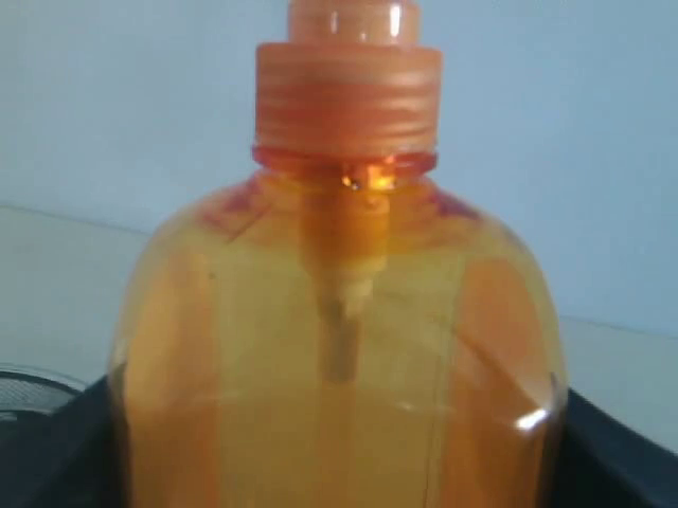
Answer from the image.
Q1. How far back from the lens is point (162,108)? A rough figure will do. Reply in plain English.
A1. The photo places point (162,108) at a depth of 488 millimetres.

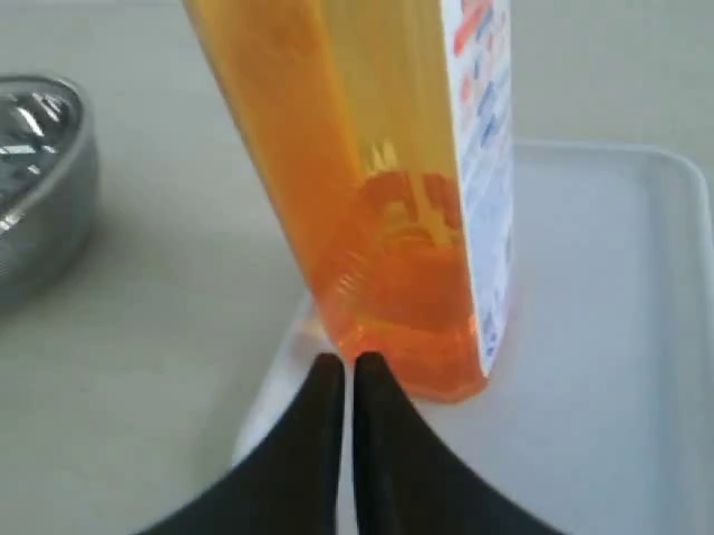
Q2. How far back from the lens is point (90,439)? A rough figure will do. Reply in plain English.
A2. The photo places point (90,439) at a depth of 275 millimetres.

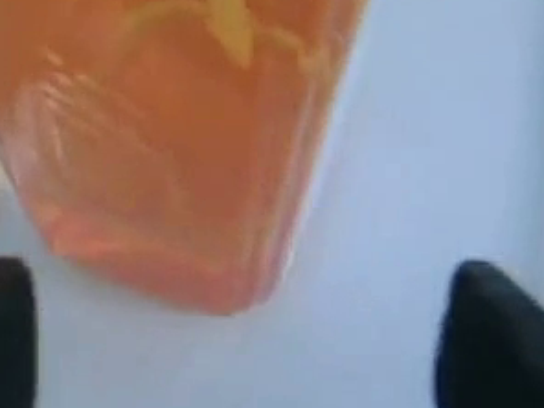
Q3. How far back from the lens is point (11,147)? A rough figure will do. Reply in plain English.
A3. The photo places point (11,147) at a depth of 194 millimetres.

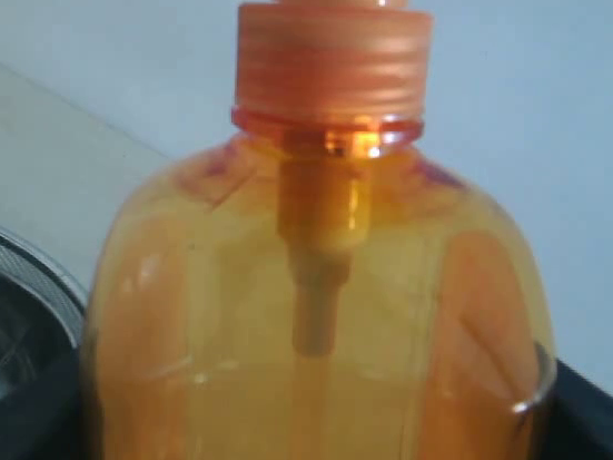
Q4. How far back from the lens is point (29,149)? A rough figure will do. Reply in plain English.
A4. The photo places point (29,149) at a depth of 467 millimetres.

